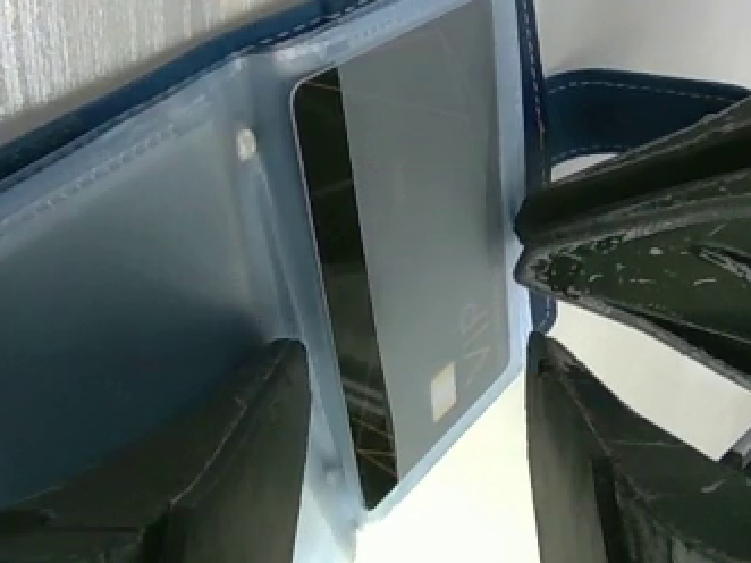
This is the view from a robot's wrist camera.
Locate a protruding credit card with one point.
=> (416,223)
